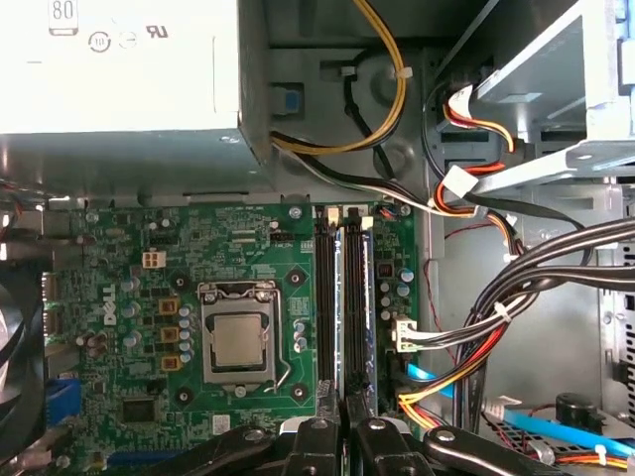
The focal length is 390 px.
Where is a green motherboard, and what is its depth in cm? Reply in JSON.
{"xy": [144, 321], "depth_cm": 25.6}
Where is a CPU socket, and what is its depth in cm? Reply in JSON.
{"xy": [239, 311], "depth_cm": 25.4}
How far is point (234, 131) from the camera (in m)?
0.12
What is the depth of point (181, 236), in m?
0.26
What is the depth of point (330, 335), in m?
0.26
